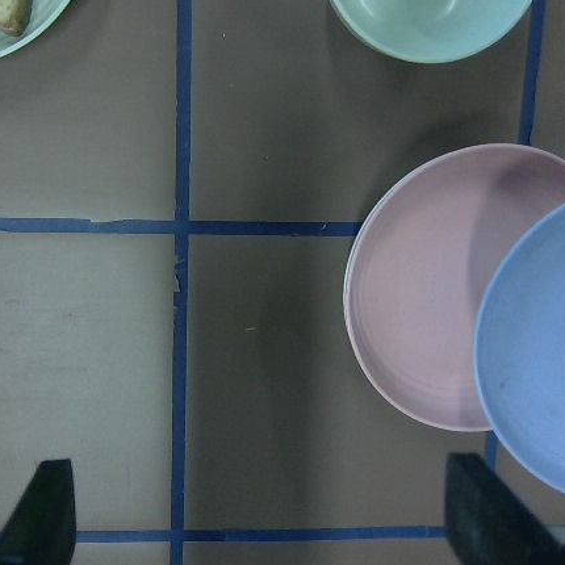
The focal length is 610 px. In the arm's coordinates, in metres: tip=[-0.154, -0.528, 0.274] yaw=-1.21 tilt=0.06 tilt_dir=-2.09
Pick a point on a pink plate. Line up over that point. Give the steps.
Pink plate: at (434, 239)
Spot straight below the gripper: (210, 272)
Error right in the image ≈ 0.159 m
Error up in the image ≈ 0.022 m
Image right, in the arm's axes = (cos(yaw), sin(yaw)) = (cos(-1.21), sin(-1.21)) = (0.353, -0.936)
Image up, in the arm's axes = (-sin(yaw), cos(yaw)) = (0.936, 0.353)
Move = error right × image right + error up × image up = 0.159 × (0.353, -0.936) + 0.022 × (0.936, 0.353) = (0.077, -0.141) m
Goal = tip + move = (-0.154, -0.528) + (0.077, -0.141) = (-0.077, -0.669) m
Length of the move = √(0.077² + (-0.141)²) = 0.161 m
Already lined up (within 0.02 m)? 0.161 ≥ 0.02, so no
